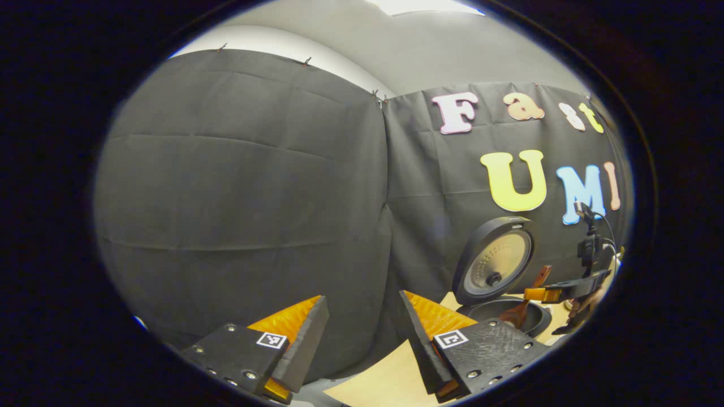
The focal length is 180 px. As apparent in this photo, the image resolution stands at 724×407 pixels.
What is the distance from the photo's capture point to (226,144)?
423mm

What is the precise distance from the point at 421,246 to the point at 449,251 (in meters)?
0.163

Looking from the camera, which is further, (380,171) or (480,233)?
(380,171)

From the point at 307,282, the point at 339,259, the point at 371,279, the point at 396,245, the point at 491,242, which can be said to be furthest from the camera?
the point at 396,245

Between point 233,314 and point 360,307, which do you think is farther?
point 360,307

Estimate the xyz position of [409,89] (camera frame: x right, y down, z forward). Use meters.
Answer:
(0.820, -2.264, 2.450)

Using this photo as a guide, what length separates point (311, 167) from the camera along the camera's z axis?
678 mm

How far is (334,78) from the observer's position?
86.7cm

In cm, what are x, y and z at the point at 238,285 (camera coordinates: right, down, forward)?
(-37.5, 28.2, 39.9)

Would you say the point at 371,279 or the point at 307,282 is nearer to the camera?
the point at 307,282

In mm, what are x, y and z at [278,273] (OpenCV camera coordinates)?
(-279, 262, 509)

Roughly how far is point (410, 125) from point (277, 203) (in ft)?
3.079

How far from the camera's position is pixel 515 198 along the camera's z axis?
607mm

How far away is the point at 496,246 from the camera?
1.039 ft

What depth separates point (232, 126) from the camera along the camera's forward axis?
435 mm

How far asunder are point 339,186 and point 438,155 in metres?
0.574

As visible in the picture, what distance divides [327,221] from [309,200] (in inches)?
4.80

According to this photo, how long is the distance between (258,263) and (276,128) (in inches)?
21.43

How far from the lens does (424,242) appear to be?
0.895 m

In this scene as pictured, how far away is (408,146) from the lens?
1.014m

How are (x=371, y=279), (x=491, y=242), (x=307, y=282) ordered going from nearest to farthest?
(x=491, y=242), (x=307, y=282), (x=371, y=279)

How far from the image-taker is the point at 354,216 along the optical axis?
81.3cm

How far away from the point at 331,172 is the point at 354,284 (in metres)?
0.573
